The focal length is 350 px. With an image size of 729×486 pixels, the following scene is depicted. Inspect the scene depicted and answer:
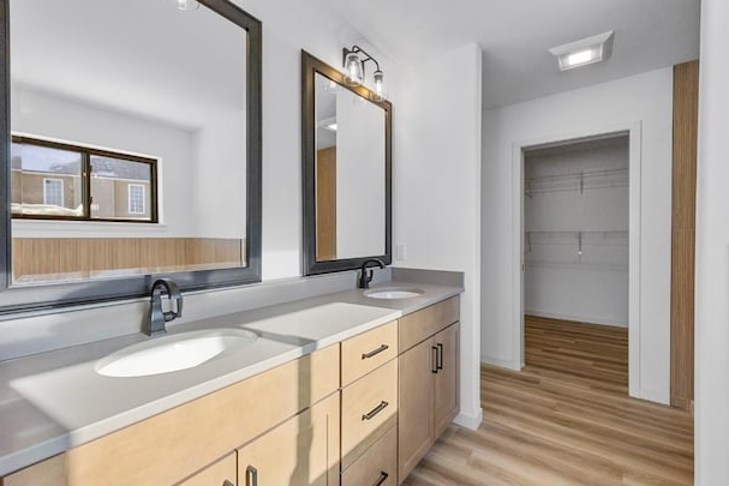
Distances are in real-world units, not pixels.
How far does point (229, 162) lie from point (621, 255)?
4785mm

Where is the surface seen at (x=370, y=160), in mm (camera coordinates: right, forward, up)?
(42, 2357, 559)

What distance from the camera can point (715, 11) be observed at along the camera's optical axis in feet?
4.38

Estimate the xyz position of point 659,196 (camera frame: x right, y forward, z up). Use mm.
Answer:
(2143, 2506, 339)

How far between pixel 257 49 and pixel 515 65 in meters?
1.83

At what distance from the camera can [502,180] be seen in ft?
10.3

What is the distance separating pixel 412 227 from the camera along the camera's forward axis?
2486 mm

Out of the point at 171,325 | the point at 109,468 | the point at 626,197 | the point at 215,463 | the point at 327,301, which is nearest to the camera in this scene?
the point at 109,468

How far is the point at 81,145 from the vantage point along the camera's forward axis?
3.55 ft

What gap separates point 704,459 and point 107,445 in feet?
6.64

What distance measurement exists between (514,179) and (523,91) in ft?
2.35

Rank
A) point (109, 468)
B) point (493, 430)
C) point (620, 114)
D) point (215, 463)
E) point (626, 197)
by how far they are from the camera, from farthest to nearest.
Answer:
point (626, 197) → point (620, 114) → point (493, 430) → point (215, 463) → point (109, 468)

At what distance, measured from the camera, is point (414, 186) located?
2.47 m

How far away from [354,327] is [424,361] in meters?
0.67

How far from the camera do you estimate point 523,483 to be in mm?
1677

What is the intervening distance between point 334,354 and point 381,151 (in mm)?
1634

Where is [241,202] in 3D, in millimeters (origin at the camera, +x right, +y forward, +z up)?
(-530, 1521, 177)

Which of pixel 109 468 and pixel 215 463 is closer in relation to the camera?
pixel 109 468

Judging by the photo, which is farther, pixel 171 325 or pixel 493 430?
pixel 493 430

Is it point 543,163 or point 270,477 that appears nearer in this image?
point 270,477

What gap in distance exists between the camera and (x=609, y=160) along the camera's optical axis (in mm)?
4310

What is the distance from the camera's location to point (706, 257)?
137 centimetres

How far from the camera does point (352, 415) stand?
50.2 inches
